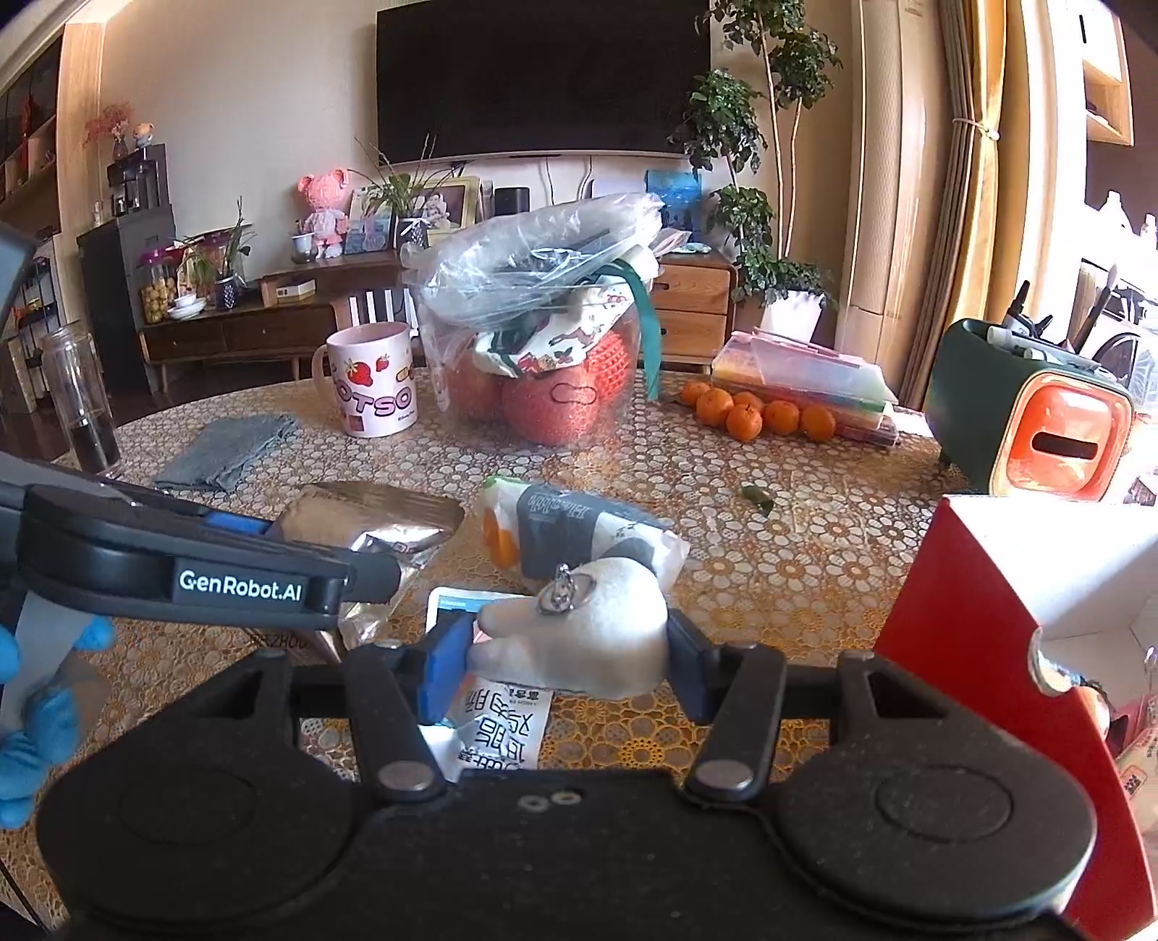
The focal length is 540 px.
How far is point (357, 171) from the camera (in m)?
1.724
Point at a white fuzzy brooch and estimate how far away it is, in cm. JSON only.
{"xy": [587, 638], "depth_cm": 11.9}
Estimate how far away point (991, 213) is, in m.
1.012
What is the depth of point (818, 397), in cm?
47.7
